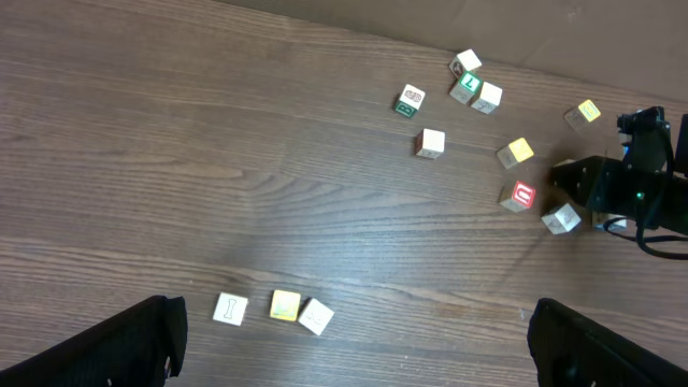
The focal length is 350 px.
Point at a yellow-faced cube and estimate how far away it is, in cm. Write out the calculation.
Pixel: (285, 299)
Opposite edges: (282, 319), (287, 292)
Size in the image = sqrt((287 - 282)^2 + (319 - 292)^2) = 27 px
Real size: about 3.0 cm
Distance = focal length * real size / size in the image = 350 * 3.0 / 27 = 38.9 cm
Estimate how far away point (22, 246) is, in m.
0.386
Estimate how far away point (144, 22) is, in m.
0.483
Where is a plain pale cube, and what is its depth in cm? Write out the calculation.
Pixel: (316, 315)
Opposite edges: (307, 328), (323, 305)
Size in the image = sqrt((323 - 307)^2 + (328 - 305)^2) = 28 px
Real size: about 3.0 cm
Distance = focal length * real size / size in the image = 350 * 3.0 / 28 = 37.5 cm
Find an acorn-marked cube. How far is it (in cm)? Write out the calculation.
Pixel: (406, 106)
Opposite edges: (403, 114), (416, 88)
Size in the image = sqrt((416 - 403)^2 + (114 - 88)^2) = 29 px
Real size: about 4.0 cm
Distance = focal length * real size / size in the image = 350 * 4.0 / 29 = 48.3 cm
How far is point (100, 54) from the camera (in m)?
0.460
